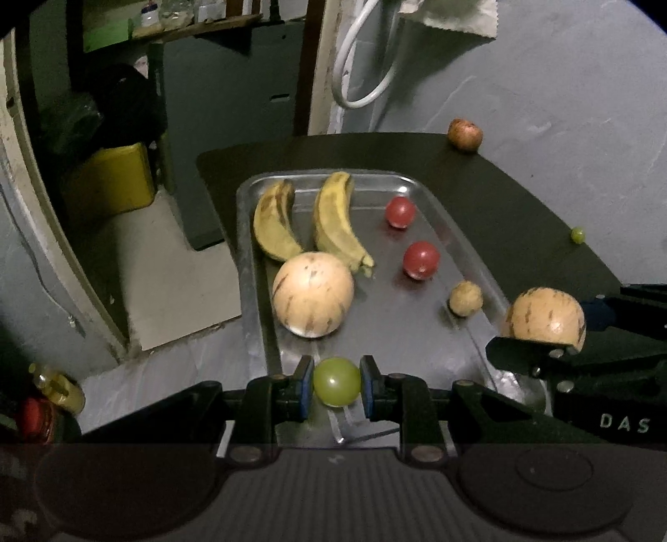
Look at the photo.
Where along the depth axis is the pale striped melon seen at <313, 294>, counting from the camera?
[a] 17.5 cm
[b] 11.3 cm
a
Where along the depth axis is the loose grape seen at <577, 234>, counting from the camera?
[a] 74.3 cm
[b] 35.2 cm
b
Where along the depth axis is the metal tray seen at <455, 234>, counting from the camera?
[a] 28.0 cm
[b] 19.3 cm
a
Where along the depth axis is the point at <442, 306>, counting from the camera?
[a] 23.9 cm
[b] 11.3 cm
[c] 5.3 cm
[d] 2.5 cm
a
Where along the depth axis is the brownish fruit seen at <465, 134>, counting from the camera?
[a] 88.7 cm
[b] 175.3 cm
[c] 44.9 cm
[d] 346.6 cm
c
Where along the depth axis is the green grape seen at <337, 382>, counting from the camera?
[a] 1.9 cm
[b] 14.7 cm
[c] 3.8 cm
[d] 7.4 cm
b
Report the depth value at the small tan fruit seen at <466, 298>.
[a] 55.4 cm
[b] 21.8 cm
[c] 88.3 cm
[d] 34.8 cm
b
